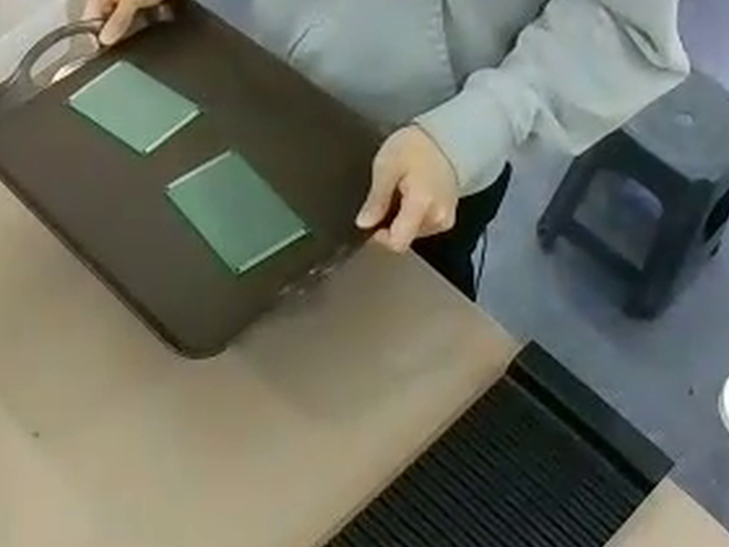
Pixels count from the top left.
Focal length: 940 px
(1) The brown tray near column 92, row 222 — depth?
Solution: 80.3 centimeters
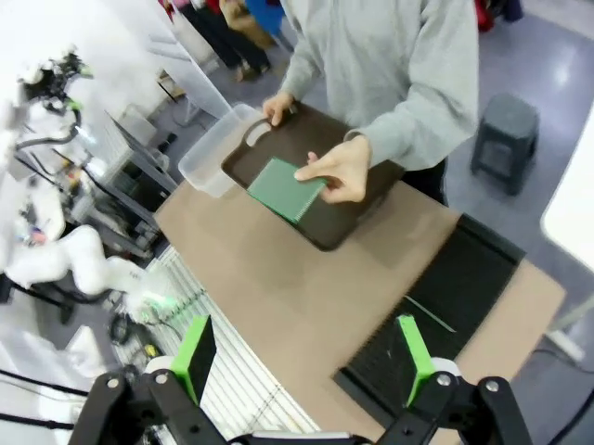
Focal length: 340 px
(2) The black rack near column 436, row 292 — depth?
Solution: 67.8 centimeters
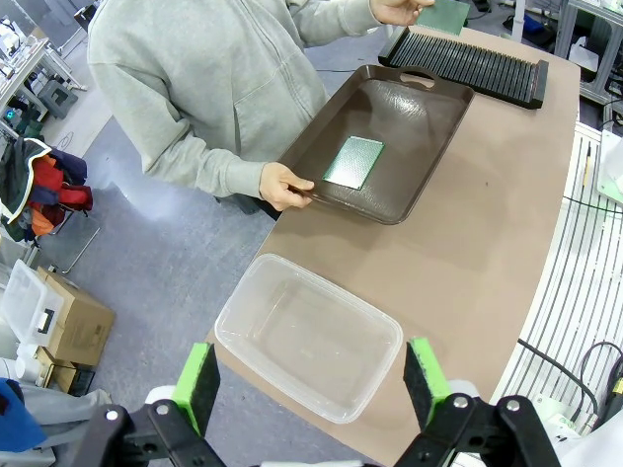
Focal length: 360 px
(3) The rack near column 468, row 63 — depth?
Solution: 86.8 centimeters
